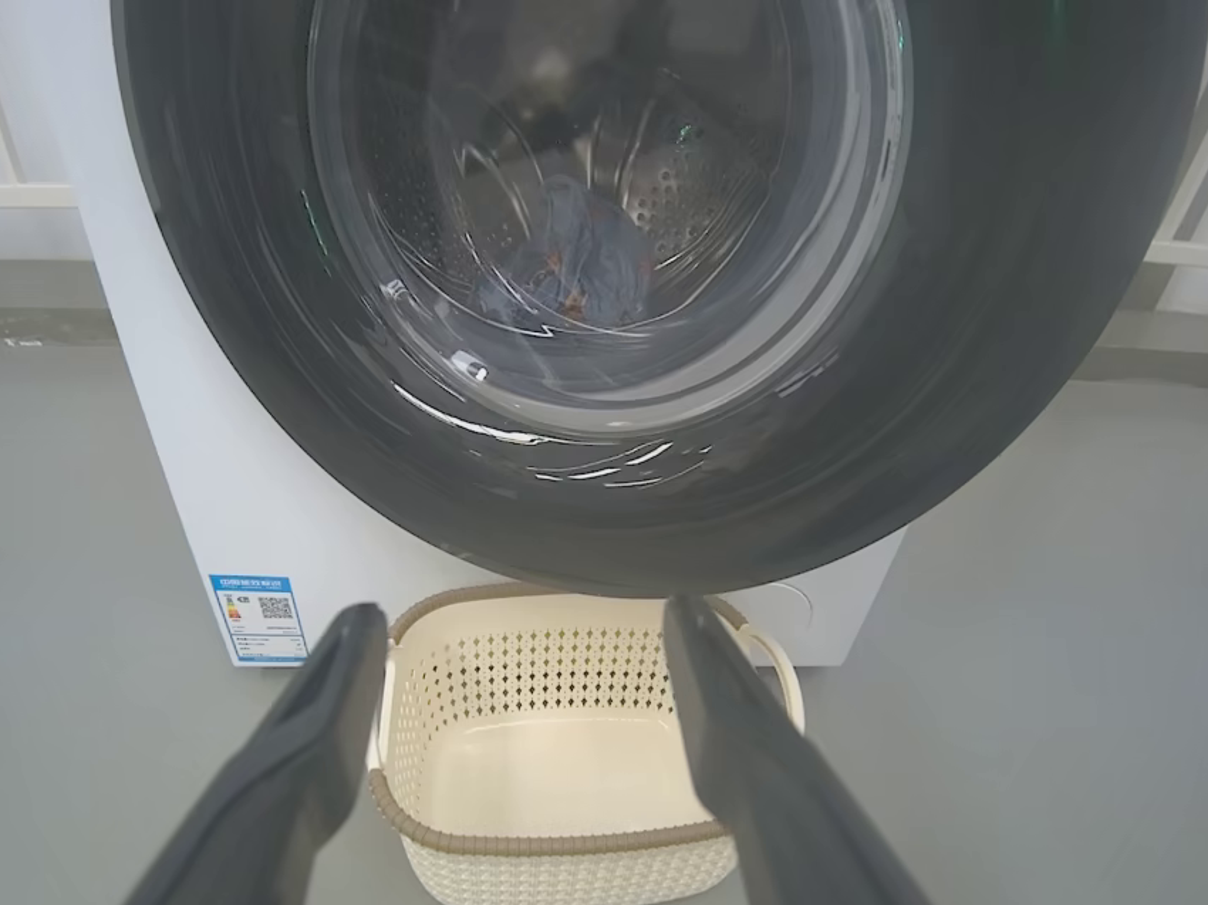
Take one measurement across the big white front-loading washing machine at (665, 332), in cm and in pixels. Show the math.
Real size ~ 52.3 cm
Edges: (120, 332), (1097, 332)
Size in the image = 1097 - 120 = 977 px
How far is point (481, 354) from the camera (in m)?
0.452
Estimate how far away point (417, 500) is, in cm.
43.4
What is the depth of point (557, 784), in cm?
55.6
